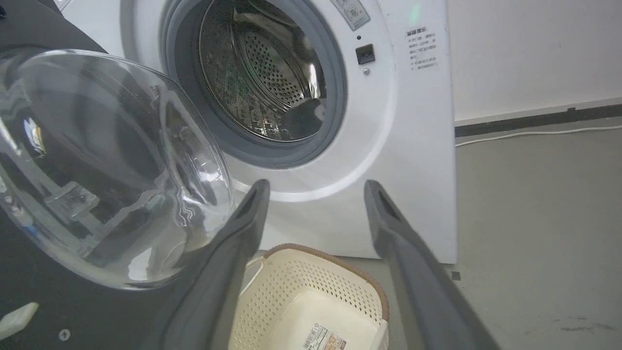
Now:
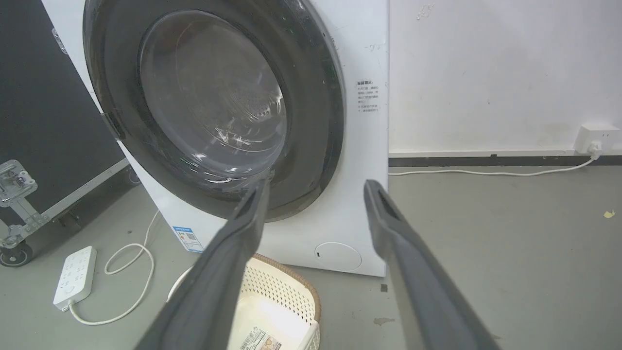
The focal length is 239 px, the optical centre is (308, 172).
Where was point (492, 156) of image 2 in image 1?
[569, 111]
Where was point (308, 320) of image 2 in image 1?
[376, 318]
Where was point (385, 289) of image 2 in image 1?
[457, 278]
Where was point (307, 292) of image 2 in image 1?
[370, 287]
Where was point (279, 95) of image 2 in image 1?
[312, 75]
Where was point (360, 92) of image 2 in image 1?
[412, 45]
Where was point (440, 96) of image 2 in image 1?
[498, 47]
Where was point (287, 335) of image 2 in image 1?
[352, 332]
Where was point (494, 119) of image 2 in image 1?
[569, 64]
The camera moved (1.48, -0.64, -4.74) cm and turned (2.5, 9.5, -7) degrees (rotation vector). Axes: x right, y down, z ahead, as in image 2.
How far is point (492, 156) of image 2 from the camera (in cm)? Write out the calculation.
Same point in image 1: (569, 111)
Lens distortion: too large to triangulate
Estimated depth ≈ 86.8 cm
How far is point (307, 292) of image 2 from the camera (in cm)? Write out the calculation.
Same point in image 1: (370, 287)
Lens distortion: small
Corrected for the turn = (370, 287) rotated by (-2.5, -9.5, 7) degrees = (315, 302)
Parallax in y = 302 - 292 = 10 px
Pixels from centre = 302 - 172 = 130 px
Depth = (focal length × move down - pixels from centre × move ahead) / parallax = (239 × (-0.64) - 130 × (-4.74)) / 10 = (-152.96 - (-616.2)) / 10 = 463.24 / 10 = 46.3 cm
